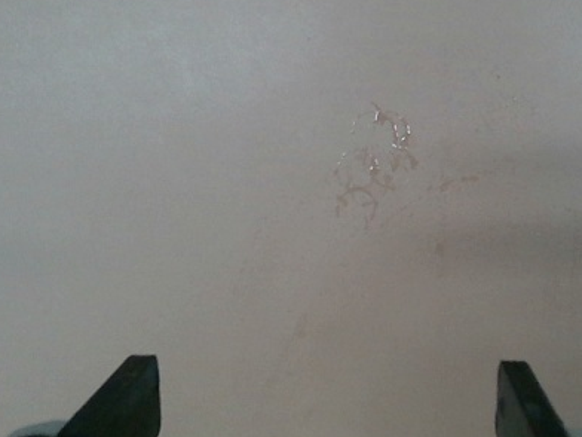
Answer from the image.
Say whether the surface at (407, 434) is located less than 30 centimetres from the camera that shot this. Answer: No
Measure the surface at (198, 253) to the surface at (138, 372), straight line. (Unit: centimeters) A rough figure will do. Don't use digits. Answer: Forty-nine centimetres
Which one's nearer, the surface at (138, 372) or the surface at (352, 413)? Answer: The surface at (138, 372)
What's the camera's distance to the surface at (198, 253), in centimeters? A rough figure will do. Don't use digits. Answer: Sixty-four centimetres
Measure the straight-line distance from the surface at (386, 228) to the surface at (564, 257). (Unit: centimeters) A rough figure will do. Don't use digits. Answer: Nineteen centimetres
